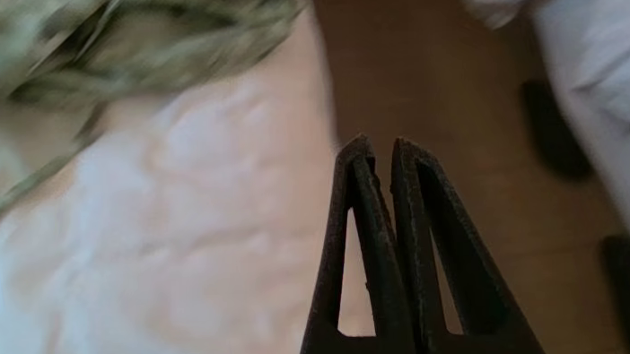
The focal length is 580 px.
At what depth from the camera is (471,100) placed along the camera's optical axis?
1274 millimetres

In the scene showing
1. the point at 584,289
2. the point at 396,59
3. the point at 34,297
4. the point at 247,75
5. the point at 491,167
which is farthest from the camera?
the point at 396,59

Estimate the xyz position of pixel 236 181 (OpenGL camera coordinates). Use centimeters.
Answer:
(-5.8, -0.3, -43.5)

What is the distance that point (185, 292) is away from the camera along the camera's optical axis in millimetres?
379

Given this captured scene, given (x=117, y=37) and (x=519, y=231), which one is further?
(x=519, y=231)

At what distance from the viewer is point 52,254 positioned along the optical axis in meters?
0.390

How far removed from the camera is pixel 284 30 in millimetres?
506

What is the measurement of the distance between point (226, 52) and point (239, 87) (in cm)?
3.0

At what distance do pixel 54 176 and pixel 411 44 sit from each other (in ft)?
3.537

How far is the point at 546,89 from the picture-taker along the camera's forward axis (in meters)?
1.288

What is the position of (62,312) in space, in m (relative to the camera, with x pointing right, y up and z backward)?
(-0.156, -0.084, -0.367)

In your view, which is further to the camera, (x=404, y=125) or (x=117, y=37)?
(x=404, y=125)

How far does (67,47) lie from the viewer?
449 millimetres

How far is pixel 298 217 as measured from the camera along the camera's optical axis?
1.395 ft

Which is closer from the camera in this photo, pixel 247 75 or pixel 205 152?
pixel 205 152

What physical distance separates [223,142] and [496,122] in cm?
91.5

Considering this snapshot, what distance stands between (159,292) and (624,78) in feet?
1.827

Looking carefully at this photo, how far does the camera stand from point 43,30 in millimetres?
427

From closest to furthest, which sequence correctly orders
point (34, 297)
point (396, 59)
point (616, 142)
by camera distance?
1. point (34, 297)
2. point (616, 142)
3. point (396, 59)

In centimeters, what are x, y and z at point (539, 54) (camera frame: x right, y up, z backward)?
(53.9, 29.4, -135.9)

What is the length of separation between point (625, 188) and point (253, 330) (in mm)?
606

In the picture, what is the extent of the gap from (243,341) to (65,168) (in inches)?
7.49

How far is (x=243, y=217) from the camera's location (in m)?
0.417
